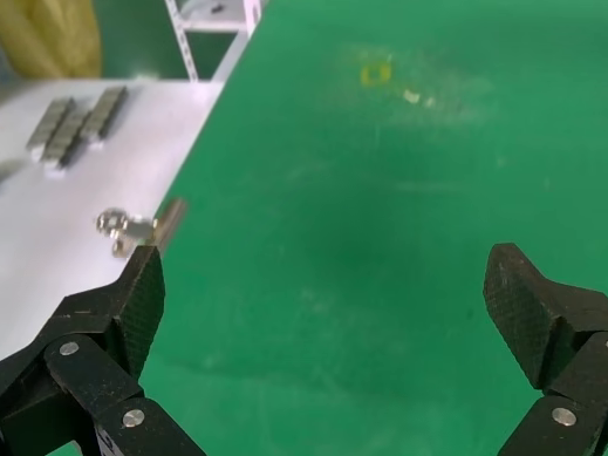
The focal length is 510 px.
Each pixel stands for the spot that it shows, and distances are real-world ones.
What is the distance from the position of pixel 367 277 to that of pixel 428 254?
0.05m

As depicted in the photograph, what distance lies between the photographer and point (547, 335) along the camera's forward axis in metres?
0.12

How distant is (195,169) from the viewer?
1.516 feet

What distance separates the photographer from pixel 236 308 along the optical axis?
1.187 ft

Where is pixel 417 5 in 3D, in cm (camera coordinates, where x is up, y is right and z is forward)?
(27.7, 14.1, 63.5)

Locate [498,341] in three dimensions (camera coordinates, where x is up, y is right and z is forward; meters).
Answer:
(-0.073, 0.125, 0.332)

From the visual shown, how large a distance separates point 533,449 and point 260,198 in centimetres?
36.4

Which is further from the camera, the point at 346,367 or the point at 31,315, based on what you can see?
the point at 31,315

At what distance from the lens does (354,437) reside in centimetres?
29.8

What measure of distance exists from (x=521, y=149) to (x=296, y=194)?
0.659ft

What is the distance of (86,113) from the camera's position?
694 mm

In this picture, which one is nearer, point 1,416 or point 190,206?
point 1,416

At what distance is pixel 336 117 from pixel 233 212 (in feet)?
0.49

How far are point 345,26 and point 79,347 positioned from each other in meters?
0.58

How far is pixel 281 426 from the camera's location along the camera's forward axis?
305 mm

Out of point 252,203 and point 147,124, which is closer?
point 252,203

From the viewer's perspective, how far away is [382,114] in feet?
1.63

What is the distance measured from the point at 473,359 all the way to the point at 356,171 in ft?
0.62

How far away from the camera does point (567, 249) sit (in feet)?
1.24

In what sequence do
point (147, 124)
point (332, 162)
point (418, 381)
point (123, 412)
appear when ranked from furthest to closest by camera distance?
point (147, 124) → point (332, 162) → point (418, 381) → point (123, 412)

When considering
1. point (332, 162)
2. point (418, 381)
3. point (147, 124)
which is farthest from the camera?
point (147, 124)

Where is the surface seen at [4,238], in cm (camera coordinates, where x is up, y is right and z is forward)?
(-1.2, -33.4, 55.4)

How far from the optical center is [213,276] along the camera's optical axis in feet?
1.25
